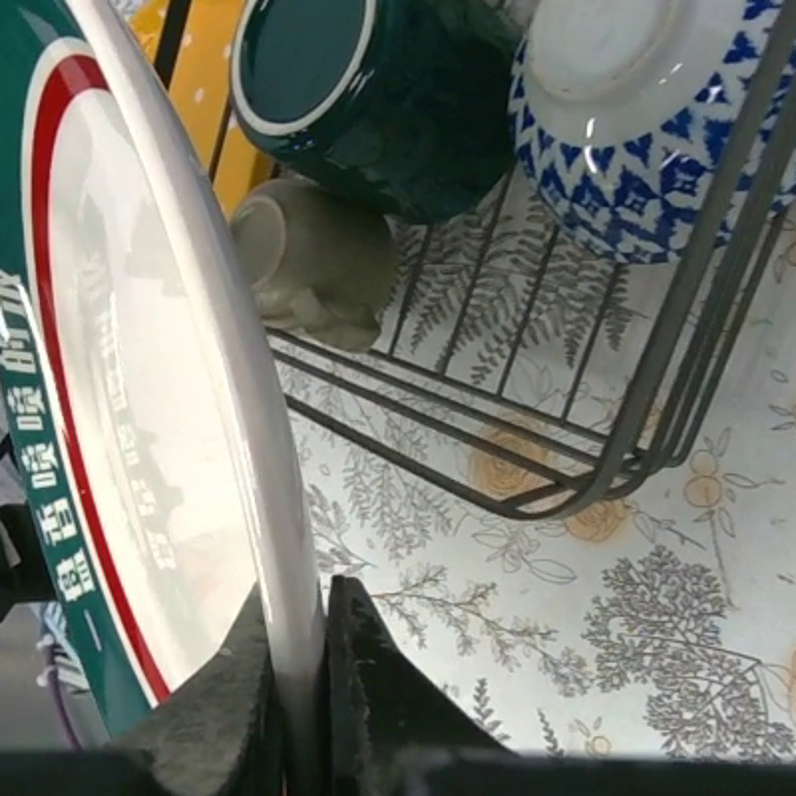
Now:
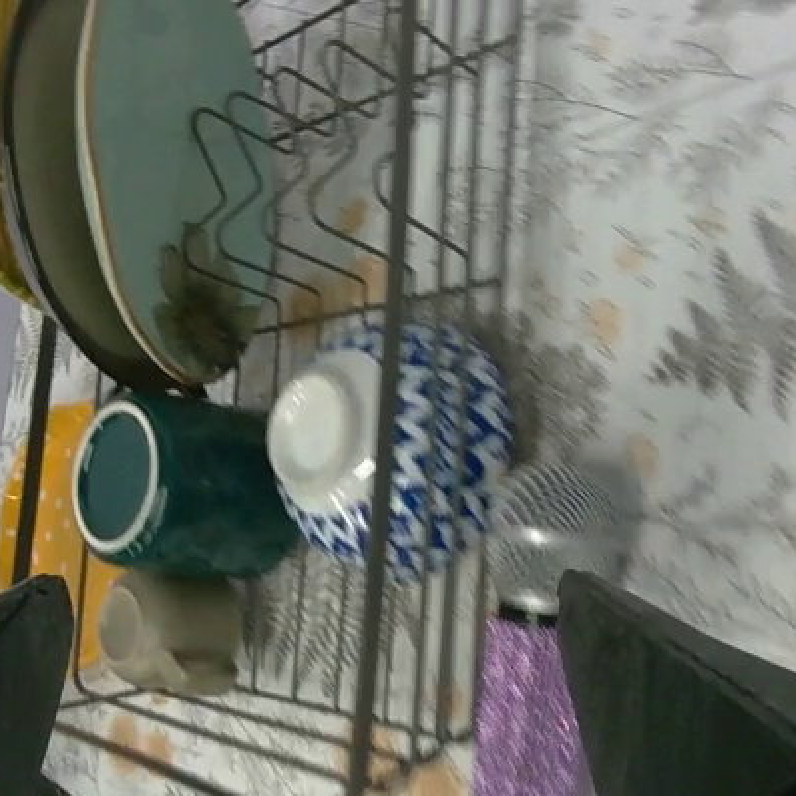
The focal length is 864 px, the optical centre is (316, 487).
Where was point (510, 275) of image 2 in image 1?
out of view
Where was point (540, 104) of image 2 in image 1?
out of view
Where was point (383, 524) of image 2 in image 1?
[688, 161]
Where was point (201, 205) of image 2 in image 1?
out of view
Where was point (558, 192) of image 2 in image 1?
out of view
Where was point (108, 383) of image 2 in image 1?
out of view
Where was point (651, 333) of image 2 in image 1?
out of view
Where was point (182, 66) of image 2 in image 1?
out of view
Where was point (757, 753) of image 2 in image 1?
on the gripper
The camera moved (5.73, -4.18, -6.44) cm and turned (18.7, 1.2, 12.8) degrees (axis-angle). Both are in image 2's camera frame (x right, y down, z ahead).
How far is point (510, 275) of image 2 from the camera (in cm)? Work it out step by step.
Same point in image 1: out of view, so can't triangulate
Depth ≈ 38.1 cm
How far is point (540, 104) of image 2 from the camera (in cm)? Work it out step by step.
Same point in image 1: out of view, so can't triangulate
Depth ≈ 38.0 cm
